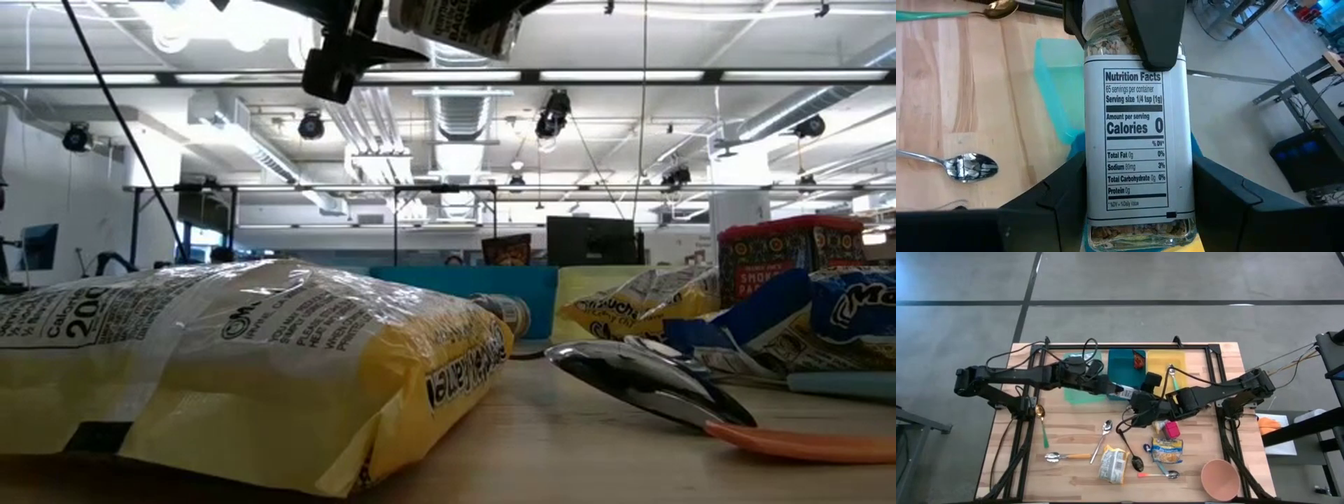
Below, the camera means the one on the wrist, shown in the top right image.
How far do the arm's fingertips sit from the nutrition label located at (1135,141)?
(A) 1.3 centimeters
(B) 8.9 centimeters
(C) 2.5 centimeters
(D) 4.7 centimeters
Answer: (C)
